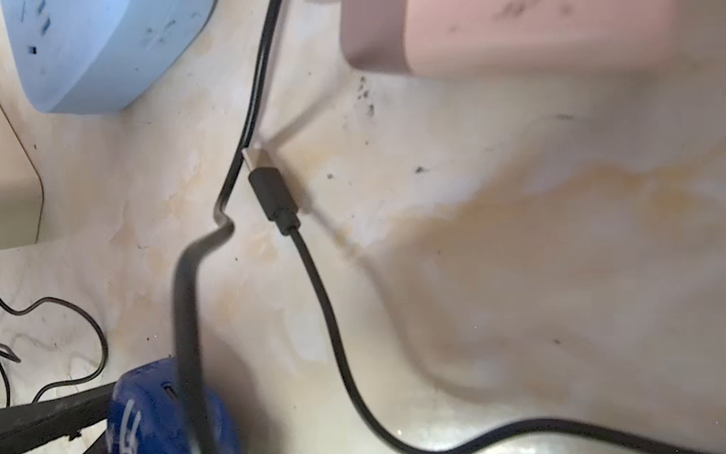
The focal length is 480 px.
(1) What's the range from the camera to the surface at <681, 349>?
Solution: 9.0 centimetres
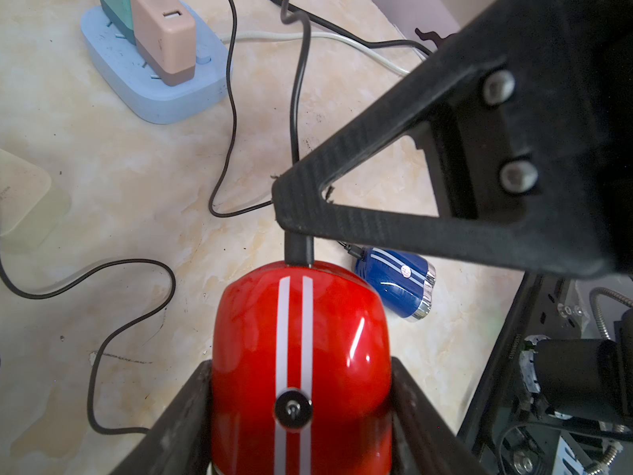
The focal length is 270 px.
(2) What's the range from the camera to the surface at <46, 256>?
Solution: 15.6 centimetres
